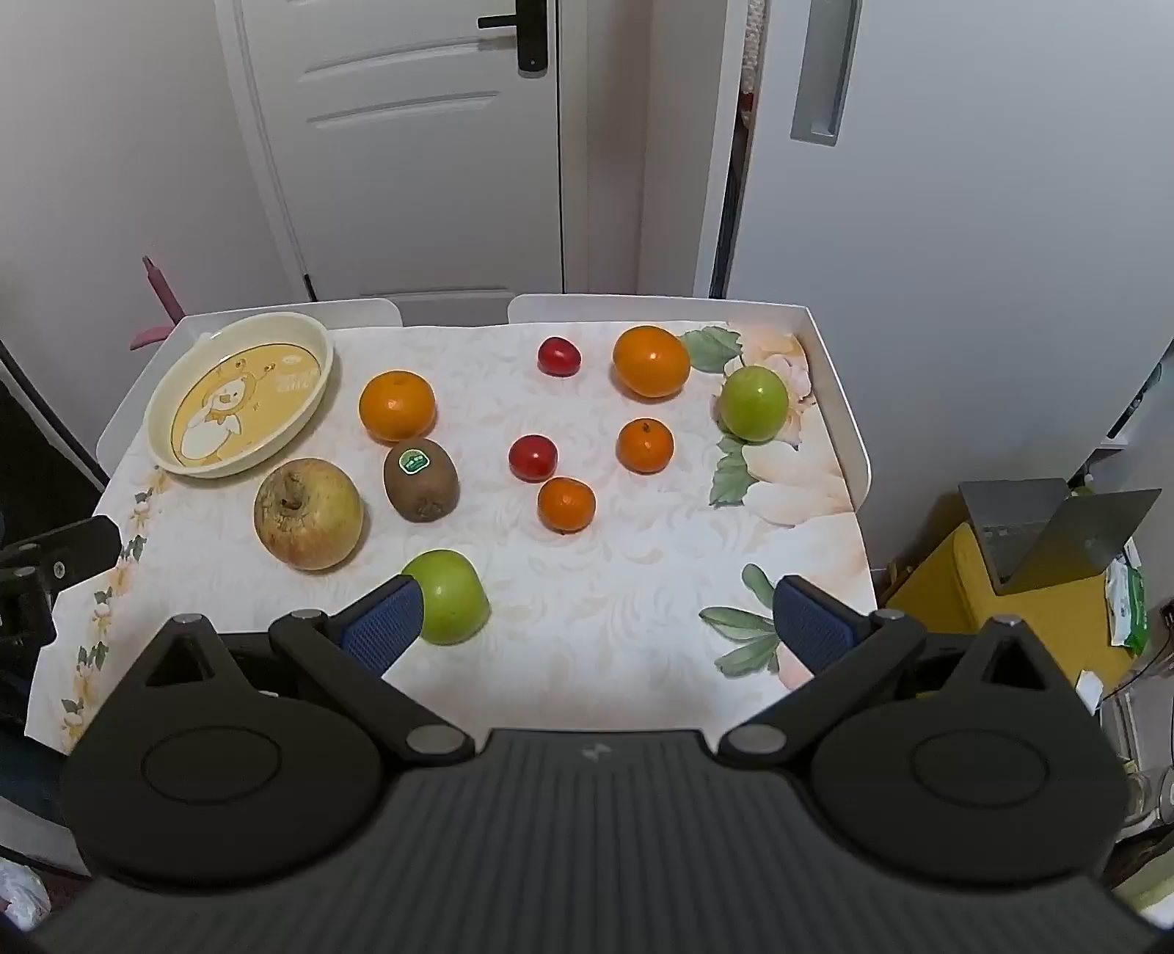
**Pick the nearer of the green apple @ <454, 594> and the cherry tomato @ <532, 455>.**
the green apple

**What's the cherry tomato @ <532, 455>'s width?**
roughly 1.3in

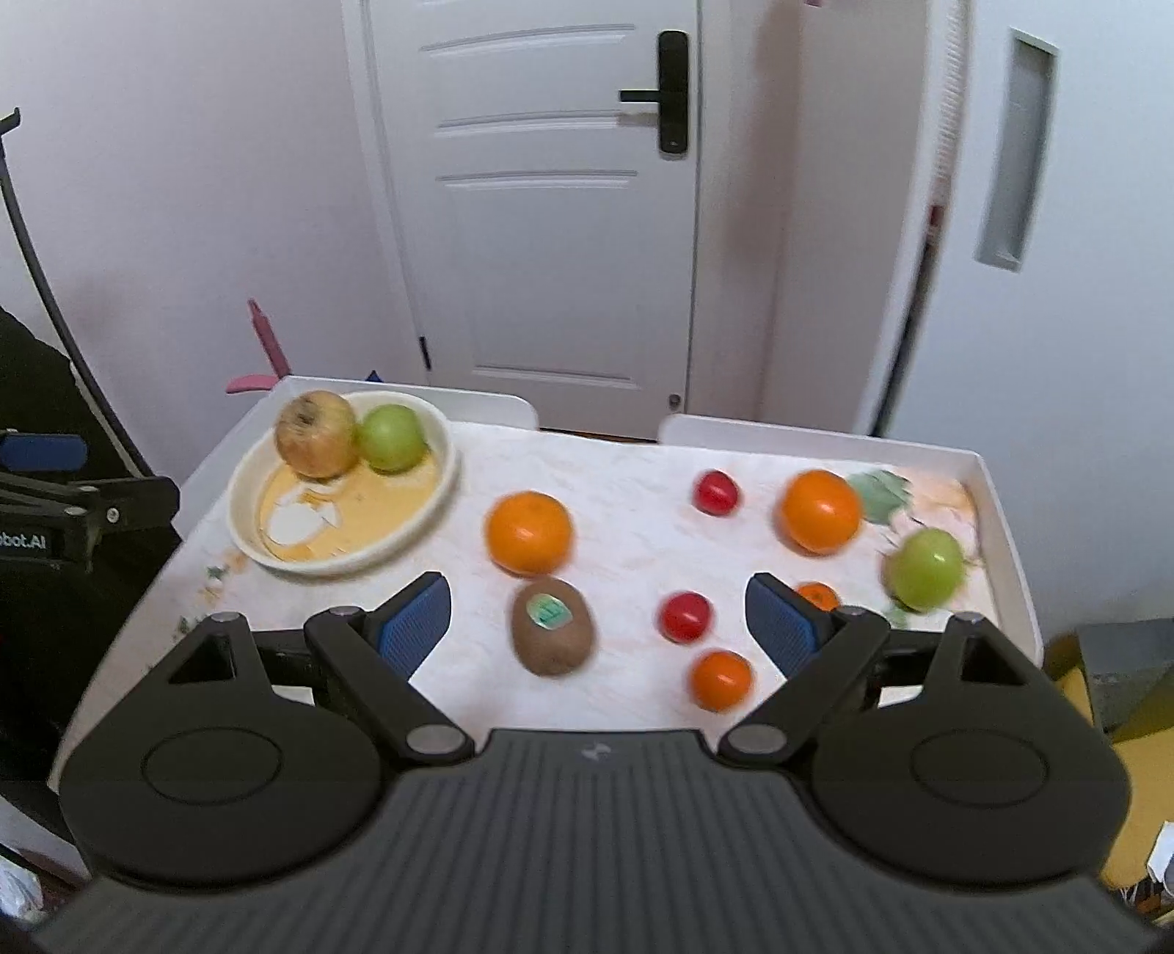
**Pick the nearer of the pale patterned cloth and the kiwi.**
the kiwi

